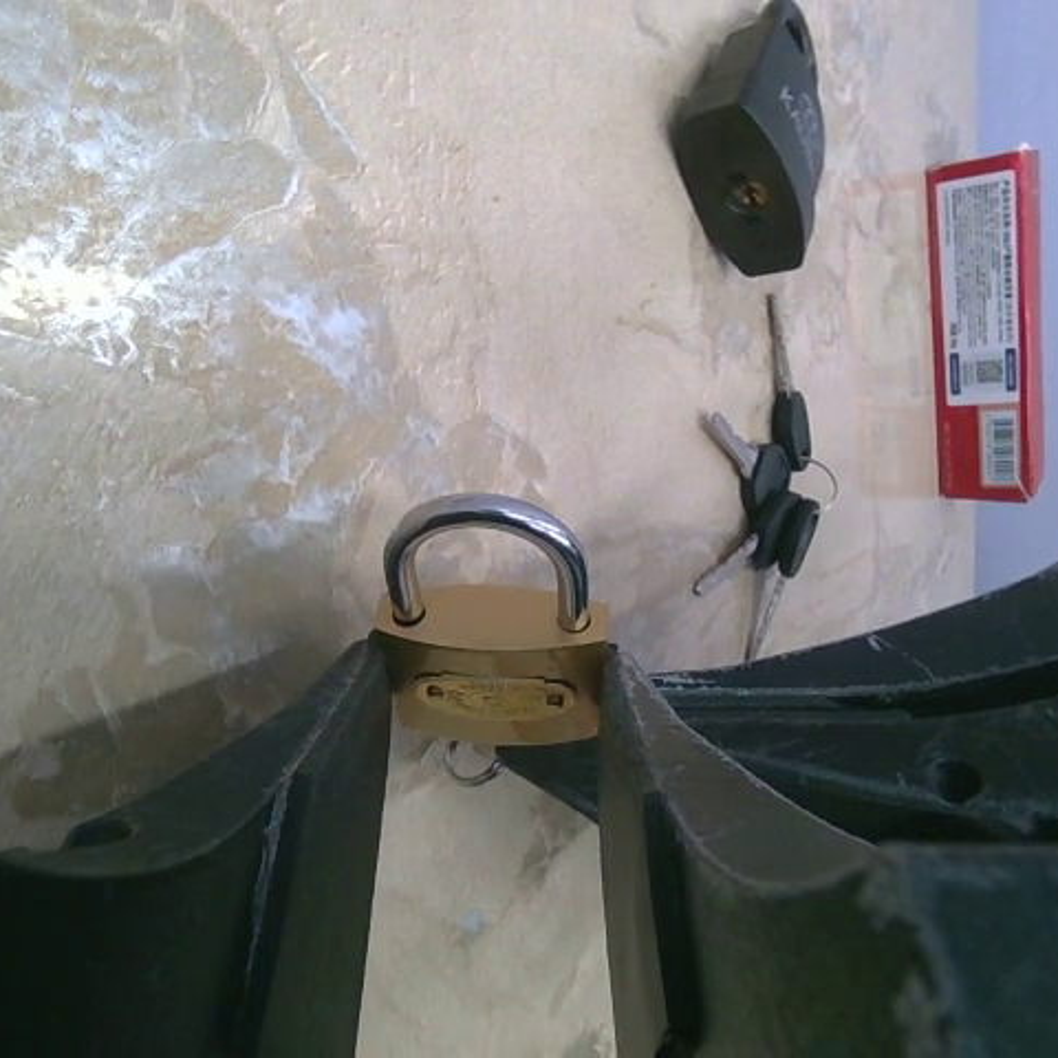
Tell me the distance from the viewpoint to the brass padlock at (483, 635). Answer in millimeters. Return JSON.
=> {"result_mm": 136}
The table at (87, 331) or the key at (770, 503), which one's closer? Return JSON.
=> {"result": "table"}
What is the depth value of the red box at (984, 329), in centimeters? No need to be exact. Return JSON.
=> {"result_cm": 46}
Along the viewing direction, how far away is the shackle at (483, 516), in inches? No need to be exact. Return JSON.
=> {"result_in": 5}
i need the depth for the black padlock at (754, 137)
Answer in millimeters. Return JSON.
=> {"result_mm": 229}
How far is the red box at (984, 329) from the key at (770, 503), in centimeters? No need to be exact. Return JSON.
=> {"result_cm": 26}
